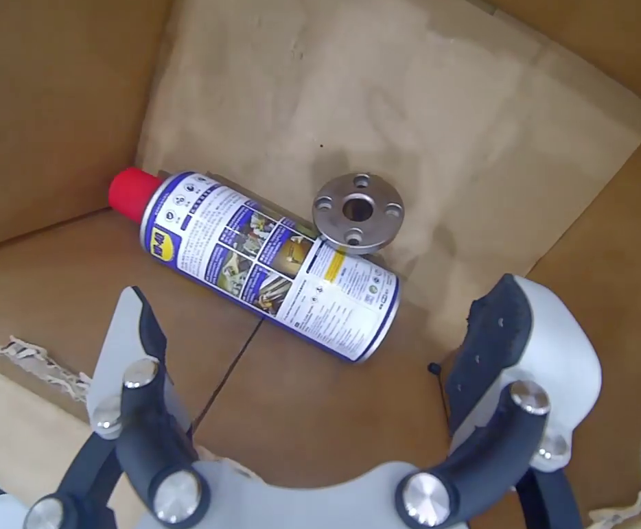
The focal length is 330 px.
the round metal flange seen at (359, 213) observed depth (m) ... 0.206
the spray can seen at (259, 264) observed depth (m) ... 0.185
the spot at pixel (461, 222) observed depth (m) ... 0.216
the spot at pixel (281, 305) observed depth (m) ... 0.190
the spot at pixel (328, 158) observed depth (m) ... 0.217
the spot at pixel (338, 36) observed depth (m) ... 0.189
